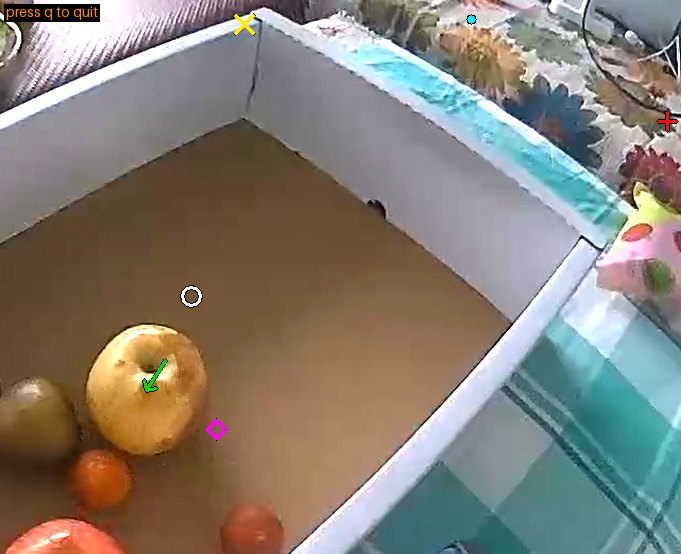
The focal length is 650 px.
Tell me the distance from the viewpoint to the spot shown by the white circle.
The camera is separated from the spot shown by the white circle by 40.6 centimeters.

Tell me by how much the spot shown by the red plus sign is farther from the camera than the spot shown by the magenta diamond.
The camera's distance to the spot shown by the red plus sign is greater than its distance to the spot shown by the magenta diamond by 58.8 centimeters.

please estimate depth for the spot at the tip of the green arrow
Looking through the camera, the spot at the tip of the green arrow is about 31.0 centimeters away.

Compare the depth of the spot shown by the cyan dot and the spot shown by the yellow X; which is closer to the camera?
Of the spot shown by the cyan dot and the spot shown by the yellow X, the camera is closer to the spot shown by the yellow X.

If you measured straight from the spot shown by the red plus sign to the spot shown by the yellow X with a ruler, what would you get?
The distance separating the spot shown by the red plus sign and the spot shown by the yellow X is roughly 76.6 centimeters.

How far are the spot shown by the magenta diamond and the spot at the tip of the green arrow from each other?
Taking depth into account, the spot shown by the magenta diamond and the spot at the tip of the green arrow are 5.7 centimeters apart.

